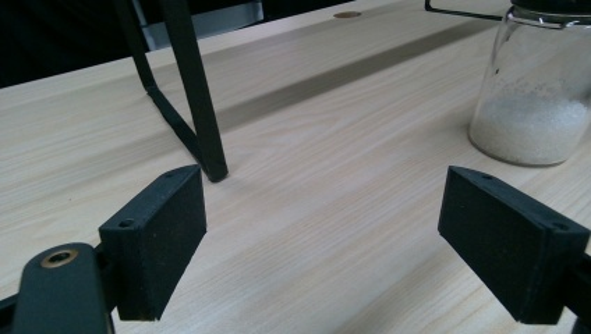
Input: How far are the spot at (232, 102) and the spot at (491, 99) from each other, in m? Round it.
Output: 0.24 metres
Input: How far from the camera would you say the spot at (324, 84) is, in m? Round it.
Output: Close to 0.35 metres.
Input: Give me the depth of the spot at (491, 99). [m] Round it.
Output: 0.22 metres from the camera.
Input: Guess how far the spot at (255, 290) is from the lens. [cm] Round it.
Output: About 15 centimetres from the camera.
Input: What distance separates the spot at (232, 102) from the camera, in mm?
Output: 327 millimetres from the camera.
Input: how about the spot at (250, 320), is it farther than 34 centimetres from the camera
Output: nope
